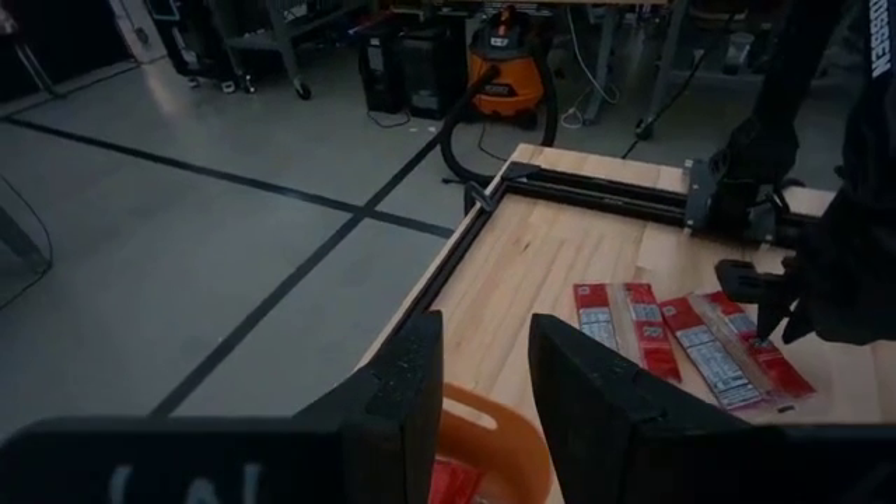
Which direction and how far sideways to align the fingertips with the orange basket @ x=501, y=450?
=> Looks like 0.04 m right.
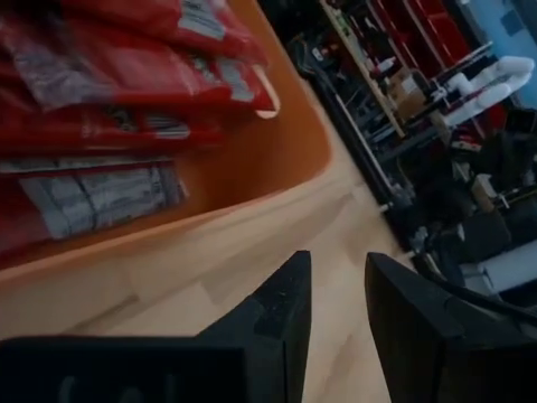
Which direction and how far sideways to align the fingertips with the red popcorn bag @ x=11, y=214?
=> Looks like 0.15 m left.
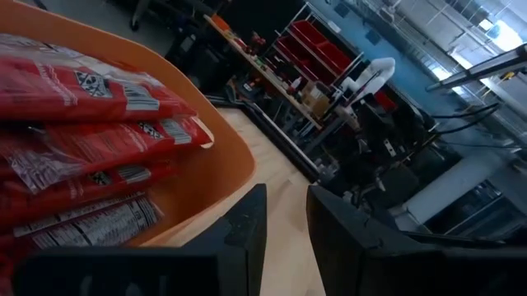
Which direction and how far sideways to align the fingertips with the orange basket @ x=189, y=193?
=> Looks like 0.09 m left.
